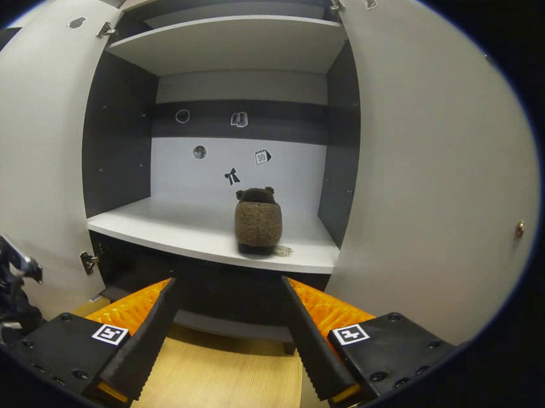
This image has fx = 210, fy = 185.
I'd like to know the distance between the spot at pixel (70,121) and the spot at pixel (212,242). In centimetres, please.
36.4 centimetres.
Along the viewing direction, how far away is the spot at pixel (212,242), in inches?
12.9 inches.
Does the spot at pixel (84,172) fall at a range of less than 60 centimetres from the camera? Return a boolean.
True
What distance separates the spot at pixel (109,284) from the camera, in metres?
0.338 metres.
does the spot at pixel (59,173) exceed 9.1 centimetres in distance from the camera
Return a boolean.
True
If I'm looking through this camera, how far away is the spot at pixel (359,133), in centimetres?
27.8 centimetres.
